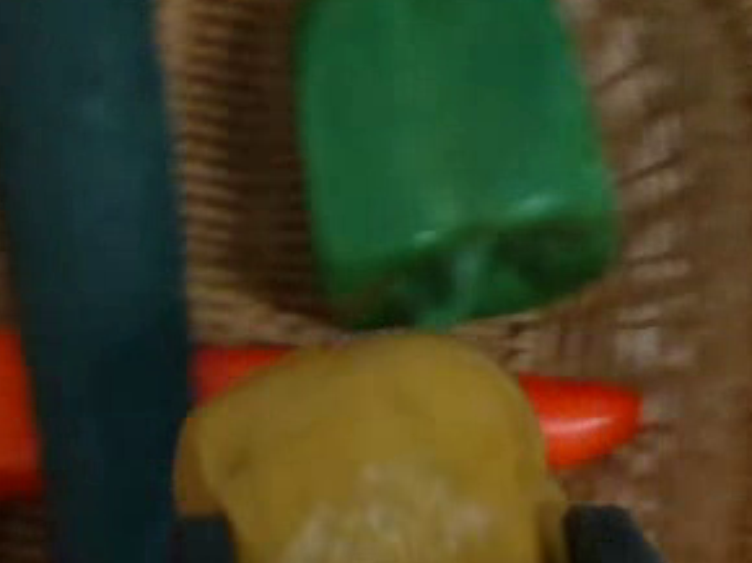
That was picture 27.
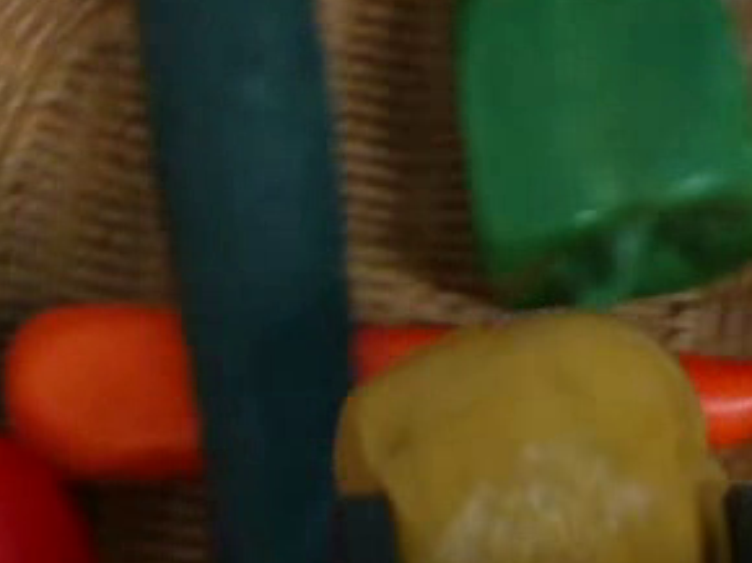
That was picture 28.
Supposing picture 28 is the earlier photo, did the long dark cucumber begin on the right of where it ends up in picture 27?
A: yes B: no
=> A
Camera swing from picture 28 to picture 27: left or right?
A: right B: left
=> A
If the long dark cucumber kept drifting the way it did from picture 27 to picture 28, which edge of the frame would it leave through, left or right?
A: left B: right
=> B
